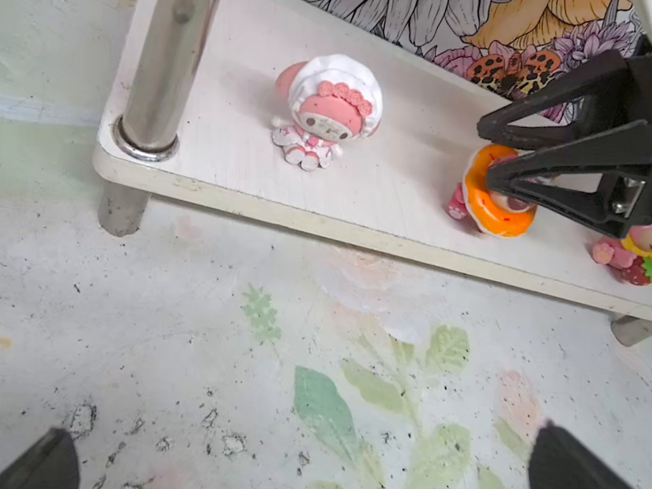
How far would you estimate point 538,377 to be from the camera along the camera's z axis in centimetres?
37.7

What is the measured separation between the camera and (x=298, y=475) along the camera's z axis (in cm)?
24.4

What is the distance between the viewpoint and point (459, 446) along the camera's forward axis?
304 mm

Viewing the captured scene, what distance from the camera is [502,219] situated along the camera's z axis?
0.304 m

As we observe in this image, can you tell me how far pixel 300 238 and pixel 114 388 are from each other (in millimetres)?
148

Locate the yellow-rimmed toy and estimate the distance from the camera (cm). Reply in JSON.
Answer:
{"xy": [630, 259], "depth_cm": 36.4}

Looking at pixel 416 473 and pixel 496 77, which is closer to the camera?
pixel 416 473

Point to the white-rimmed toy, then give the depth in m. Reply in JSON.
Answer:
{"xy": [329, 114], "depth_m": 0.231}

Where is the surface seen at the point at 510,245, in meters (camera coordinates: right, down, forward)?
(0.126, -0.002, 0.331)

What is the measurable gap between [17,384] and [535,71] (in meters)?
0.731

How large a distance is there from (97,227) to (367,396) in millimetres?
178

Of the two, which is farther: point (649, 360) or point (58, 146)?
point (649, 360)

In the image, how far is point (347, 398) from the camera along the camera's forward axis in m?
0.281

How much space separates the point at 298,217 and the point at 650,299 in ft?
1.034

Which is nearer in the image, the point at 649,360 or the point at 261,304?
the point at 261,304

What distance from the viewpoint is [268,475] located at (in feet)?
0.775

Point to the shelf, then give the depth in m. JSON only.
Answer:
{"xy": [235, 92], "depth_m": 0.270}

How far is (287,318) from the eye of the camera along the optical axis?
0.944 feet

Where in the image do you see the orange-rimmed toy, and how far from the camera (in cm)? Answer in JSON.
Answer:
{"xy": [500, 205], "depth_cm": 30.0}

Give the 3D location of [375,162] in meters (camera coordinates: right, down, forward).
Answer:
(0.031, -0.052, 0.304)

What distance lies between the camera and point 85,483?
0.198 meters
